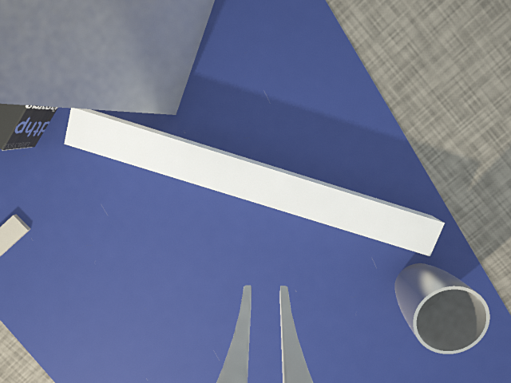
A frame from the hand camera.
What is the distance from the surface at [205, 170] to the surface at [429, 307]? approximately 8.2 in
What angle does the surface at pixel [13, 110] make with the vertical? approximately 90 deg
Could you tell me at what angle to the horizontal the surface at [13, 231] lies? approximately 0 deg
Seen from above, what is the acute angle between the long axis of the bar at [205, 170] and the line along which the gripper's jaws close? approximately 17 deg
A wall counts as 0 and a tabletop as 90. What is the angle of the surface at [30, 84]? approximately 0 deg
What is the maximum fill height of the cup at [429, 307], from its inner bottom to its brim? approximately 1.8 in
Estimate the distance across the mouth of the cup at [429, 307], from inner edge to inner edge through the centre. approximately 1.8 in
